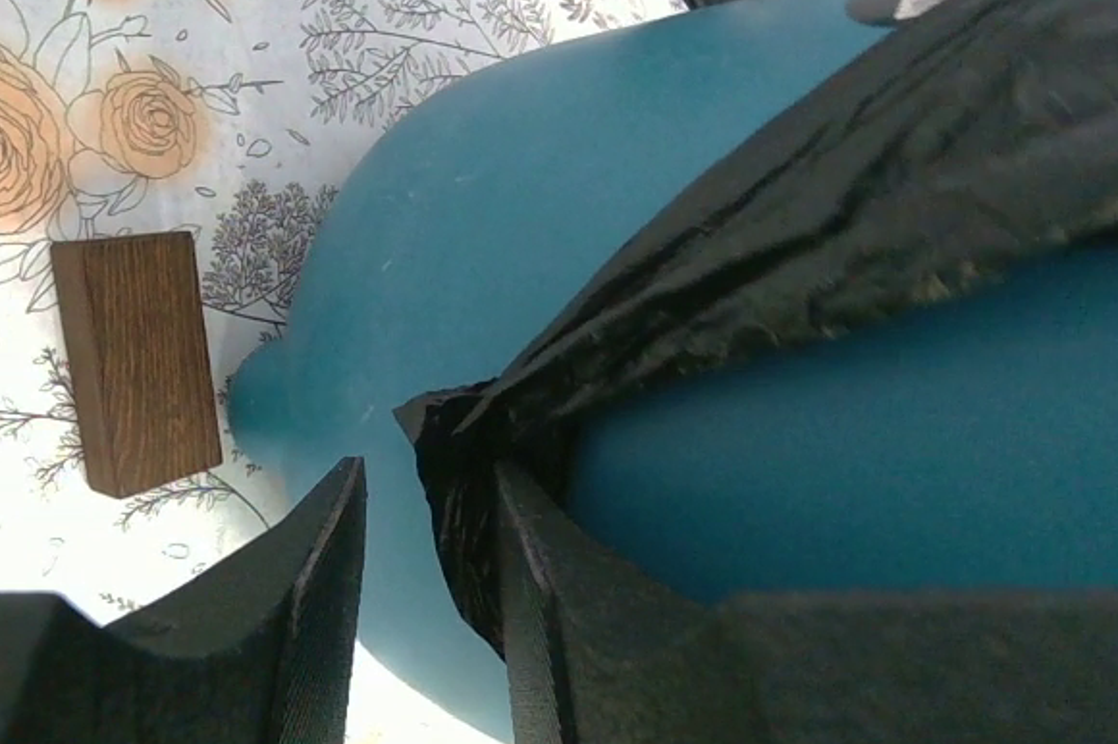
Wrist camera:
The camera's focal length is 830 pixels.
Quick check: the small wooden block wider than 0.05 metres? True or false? False.
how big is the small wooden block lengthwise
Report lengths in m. 0.060 metres.
